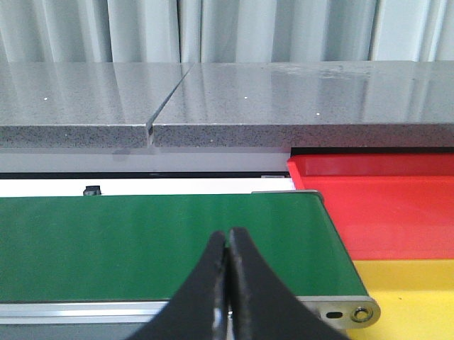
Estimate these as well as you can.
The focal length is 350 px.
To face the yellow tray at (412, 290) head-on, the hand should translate 6.9 in to the right and 6.2 in down.
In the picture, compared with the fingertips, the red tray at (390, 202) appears higher.
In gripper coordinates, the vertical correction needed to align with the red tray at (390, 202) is 6.0 in down.
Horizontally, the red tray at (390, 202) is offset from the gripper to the right.
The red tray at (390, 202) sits 19.1 in from the camera.
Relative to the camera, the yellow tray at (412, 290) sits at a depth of 13.0 in.
